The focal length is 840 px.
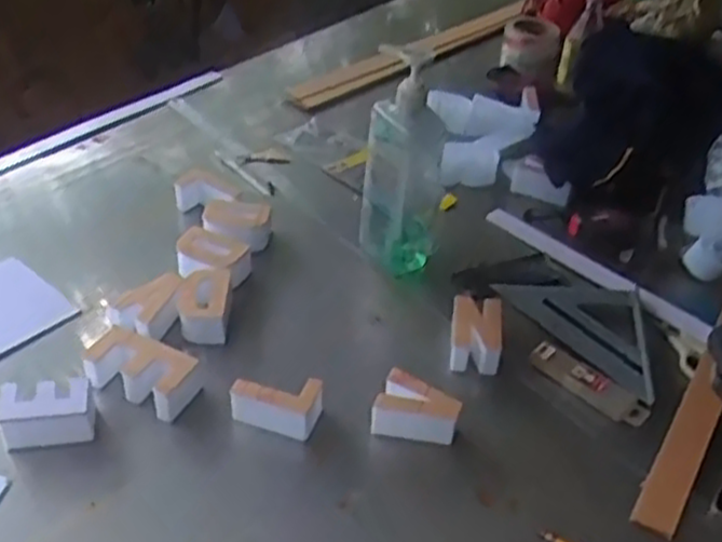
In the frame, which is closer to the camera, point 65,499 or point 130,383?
point 65,499

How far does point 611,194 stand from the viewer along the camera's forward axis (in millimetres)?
1201

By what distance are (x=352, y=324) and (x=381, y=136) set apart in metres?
0.235

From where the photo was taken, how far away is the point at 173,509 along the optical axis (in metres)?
0.787

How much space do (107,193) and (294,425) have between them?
576mm

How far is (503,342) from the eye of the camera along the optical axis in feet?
3.179

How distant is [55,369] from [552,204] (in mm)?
725

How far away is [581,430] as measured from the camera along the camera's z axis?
2.978ft

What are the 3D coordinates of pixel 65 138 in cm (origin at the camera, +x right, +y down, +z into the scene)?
(-48.8, -21.8, 139.5)

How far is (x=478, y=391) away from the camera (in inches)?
37.07

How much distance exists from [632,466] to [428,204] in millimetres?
417

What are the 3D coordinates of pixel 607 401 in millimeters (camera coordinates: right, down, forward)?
(274, 145, 931)

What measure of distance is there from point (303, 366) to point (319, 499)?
0.228 m

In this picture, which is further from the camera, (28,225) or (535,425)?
(28,225)

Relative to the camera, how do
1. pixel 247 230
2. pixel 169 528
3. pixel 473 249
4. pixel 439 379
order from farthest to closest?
pixel 473 249 > pixel 247 230 > pixel 439 379 > pixel 169 528

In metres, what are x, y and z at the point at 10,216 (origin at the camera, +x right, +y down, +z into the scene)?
(-0.496, -0.077, 1.196)

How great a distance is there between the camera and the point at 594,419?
91.8 cm

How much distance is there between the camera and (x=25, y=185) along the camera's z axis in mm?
1213

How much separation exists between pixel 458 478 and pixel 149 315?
1.292 ft

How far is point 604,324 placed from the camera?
103.5cm

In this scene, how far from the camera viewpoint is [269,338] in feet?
3.436

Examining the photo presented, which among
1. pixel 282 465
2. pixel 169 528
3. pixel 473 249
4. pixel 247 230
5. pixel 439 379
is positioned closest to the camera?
pixel 169 528

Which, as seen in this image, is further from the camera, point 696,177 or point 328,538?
point 696,177
